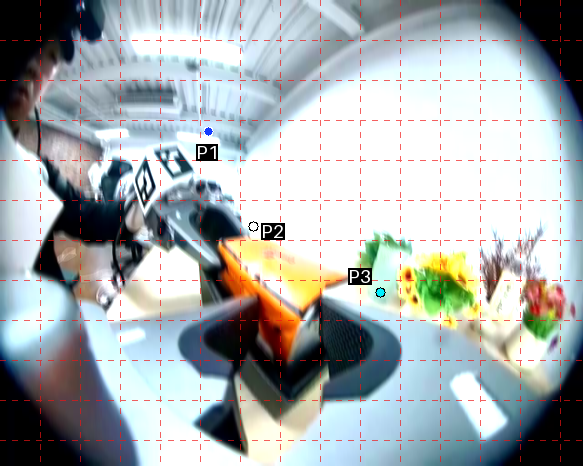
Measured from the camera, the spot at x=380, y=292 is 1.0 feet away.
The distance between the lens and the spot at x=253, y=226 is 3.4 feet.
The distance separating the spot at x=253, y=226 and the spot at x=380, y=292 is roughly 3.1 feet.
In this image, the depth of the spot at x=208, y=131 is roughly 11.8 feet.
